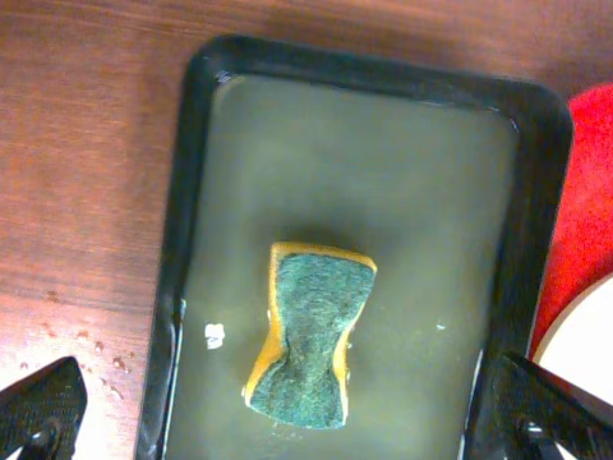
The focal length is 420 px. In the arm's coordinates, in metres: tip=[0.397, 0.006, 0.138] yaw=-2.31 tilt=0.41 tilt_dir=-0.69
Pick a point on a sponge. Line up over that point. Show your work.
Sponge: pixel (322, 276)
Spot straight below the gripper: (293, 285)
Offset right in the picture ≈ 0.015 m
Offset up in the picture ≈ 0.004 m
Picture right, in the arm's axes = (cos(yaw), sin(yaw)) = (cos(-2.31), sin(-2.31)) = (-0.674, -0.739)
Picture up, in the arm's axes = (-sin(yaw), cos(yaw)) = (0.739, -0.674)
Move = offset right × picture right + offset up × picture up = 0.015 × (-0.674, -0.739) + 0.004 × (0.739, -0.674) = (-0.007, -0.014) m
New position = tip + move = (0.397, 0.006) + (-0.007, -0.014) = (0.390, -0.008) m
Length of the move = √((-0.007)² + (-0.014)²) = 0.016 m
Lined up already (within 0.02 m)? 0.016 < 0.02, so yes
